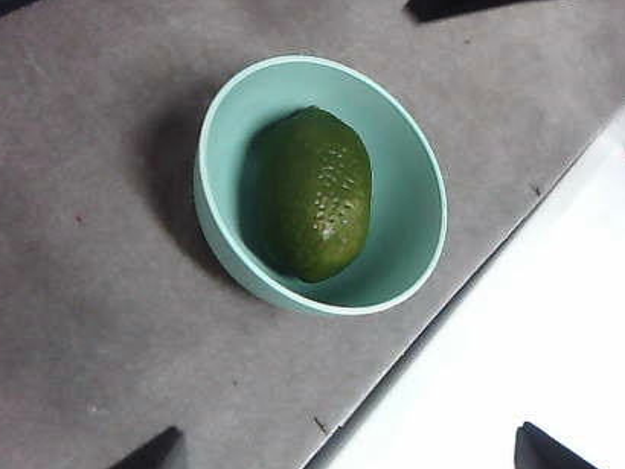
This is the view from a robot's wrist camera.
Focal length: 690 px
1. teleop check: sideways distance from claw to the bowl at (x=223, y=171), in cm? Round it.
From here, 6 cm left.
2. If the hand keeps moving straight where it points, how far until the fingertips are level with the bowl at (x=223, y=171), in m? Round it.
0.22 m or so.
